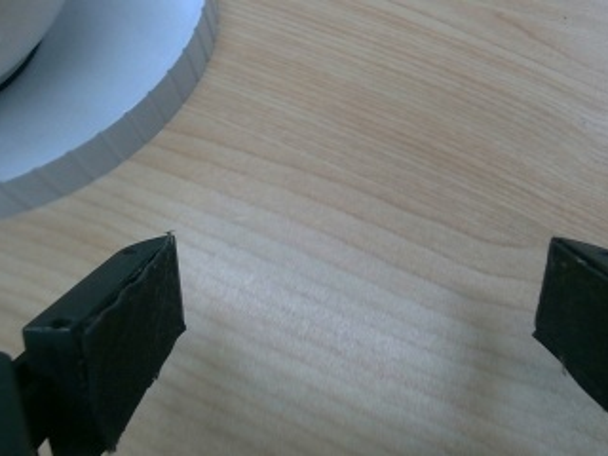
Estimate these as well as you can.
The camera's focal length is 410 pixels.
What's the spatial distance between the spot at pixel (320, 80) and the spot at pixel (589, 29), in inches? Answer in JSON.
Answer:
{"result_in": 4.3}
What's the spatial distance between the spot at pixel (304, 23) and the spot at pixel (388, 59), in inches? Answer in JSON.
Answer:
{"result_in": 1.4}
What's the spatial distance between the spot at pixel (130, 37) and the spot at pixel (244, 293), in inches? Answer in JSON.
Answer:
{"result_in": 3.7}
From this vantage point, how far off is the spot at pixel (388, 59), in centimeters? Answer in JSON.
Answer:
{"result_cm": 15.1}
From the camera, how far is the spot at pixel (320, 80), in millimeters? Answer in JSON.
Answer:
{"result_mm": 148}
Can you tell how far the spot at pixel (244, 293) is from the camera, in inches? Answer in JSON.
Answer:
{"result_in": 4.6}
